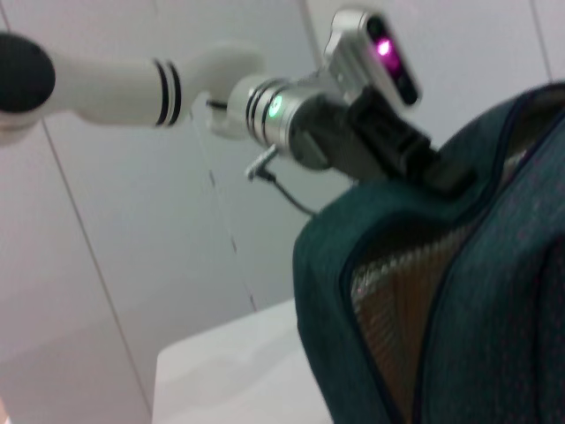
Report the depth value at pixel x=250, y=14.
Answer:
~135.8 cm.
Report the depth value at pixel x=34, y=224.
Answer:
~136.1 cm.
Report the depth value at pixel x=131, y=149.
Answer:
~136.6 cm.
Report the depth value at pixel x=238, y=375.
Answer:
~57.9 cm.
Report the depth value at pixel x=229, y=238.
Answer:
~139.7 cm.
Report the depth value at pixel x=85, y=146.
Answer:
~135.6 cm.
